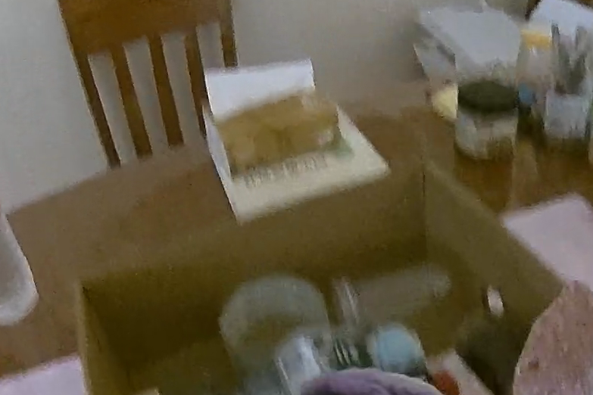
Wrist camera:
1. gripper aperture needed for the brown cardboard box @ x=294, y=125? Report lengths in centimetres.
Maybe 6.5 centimeters.
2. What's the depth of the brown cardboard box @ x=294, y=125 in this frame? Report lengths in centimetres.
The depth is 57.8 centimeters.
